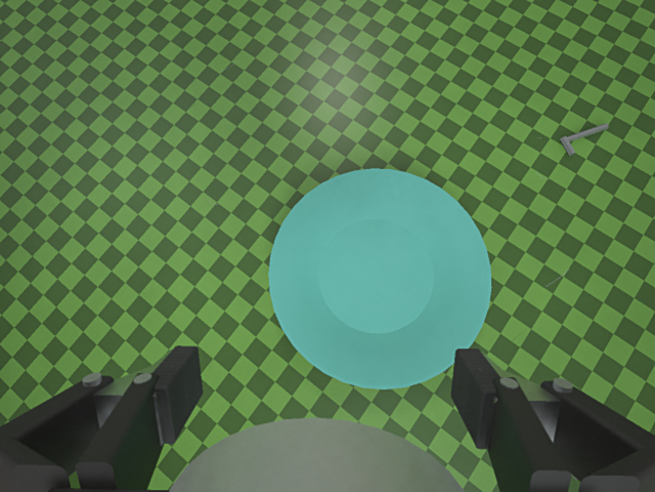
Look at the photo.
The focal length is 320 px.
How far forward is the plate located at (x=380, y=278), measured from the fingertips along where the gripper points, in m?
0.118 m.
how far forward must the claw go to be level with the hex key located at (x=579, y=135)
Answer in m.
0.163 m.
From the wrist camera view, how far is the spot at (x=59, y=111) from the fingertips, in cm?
32.7 cm.
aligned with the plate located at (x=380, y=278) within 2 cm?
No.
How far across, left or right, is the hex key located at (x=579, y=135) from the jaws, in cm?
Right 19.0 cm.
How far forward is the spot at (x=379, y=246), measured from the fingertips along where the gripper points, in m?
0.129 m.
